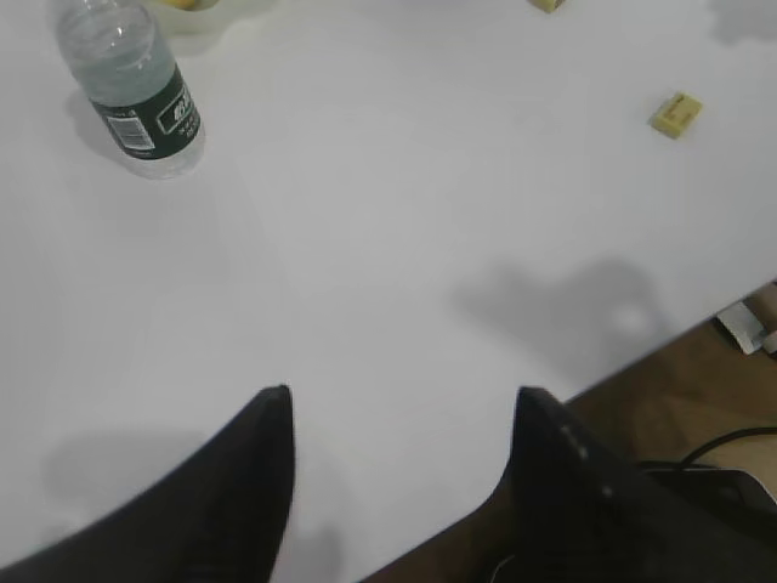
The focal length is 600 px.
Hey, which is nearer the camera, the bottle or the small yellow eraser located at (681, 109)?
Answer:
the bottle
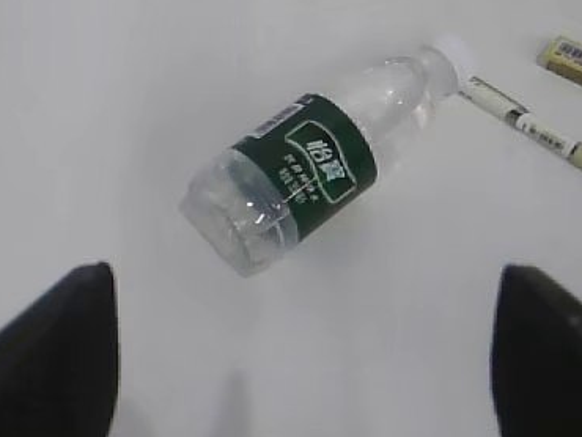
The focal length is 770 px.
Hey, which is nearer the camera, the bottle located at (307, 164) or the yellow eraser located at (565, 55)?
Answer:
the bottle
